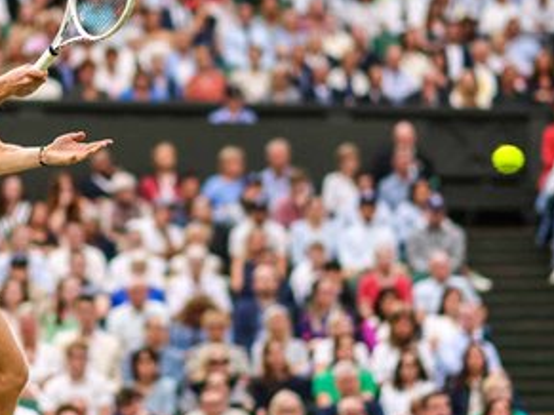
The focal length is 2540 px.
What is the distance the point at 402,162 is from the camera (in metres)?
24.2

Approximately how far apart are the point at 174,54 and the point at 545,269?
4506 mm

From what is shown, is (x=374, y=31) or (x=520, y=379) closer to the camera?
(x=520, y=379)

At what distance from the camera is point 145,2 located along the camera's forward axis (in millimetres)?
27176

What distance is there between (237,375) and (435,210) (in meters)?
4.02

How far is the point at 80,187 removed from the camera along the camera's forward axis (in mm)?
23840

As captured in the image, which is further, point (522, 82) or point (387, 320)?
point (522, 82)

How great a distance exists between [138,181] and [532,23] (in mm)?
5779

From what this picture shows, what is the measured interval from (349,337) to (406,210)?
11.6 ft

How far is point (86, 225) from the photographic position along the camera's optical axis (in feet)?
74.6

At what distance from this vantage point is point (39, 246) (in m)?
22.3

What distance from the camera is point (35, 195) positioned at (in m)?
24.8

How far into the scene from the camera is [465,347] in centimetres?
2134

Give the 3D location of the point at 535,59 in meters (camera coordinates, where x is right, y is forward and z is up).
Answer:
(2.77, 27.38, 1.58)

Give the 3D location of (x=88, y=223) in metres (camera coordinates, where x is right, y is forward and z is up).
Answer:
(-1.69, 22.82, -0.14)

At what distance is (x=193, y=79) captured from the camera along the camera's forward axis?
1022 inches

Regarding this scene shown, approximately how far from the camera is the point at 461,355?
2137 centimetres

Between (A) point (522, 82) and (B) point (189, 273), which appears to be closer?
(B) point (189, 273)

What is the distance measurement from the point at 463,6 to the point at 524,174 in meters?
2.80

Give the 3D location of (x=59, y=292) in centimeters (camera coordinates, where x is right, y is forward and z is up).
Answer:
(-181, 2119, -71)

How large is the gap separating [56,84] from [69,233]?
3.75 meters
